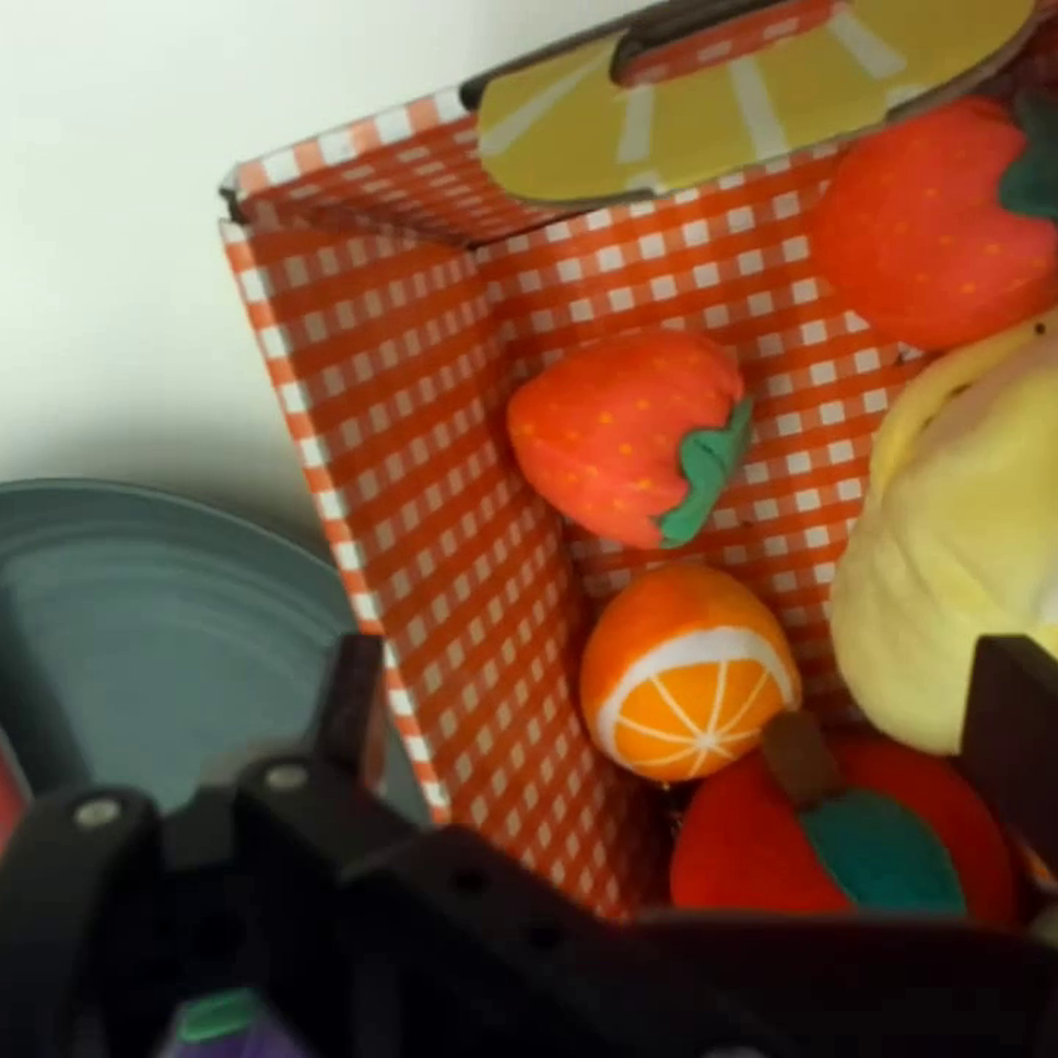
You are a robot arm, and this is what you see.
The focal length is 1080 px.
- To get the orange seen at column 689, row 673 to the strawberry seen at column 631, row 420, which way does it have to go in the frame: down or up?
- Up
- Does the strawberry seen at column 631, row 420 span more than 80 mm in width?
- No
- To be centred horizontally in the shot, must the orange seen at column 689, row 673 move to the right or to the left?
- Left
